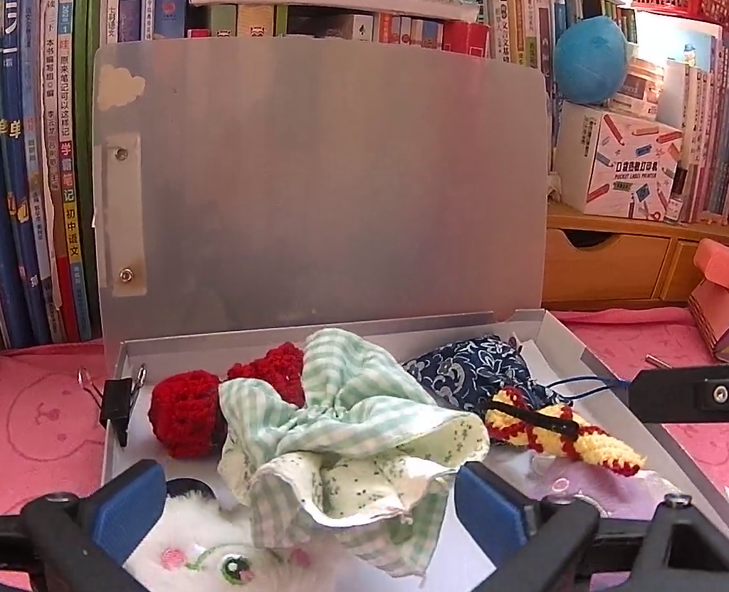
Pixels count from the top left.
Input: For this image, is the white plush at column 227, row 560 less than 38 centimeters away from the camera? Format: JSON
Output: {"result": true}
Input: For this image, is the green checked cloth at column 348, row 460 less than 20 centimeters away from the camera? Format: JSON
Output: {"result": true}
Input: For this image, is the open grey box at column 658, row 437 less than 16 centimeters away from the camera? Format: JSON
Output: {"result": false}
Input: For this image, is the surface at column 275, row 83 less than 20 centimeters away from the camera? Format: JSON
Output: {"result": false}
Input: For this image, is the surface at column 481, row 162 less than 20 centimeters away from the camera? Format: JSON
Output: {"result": false}
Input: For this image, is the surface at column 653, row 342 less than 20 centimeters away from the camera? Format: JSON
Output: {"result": false}
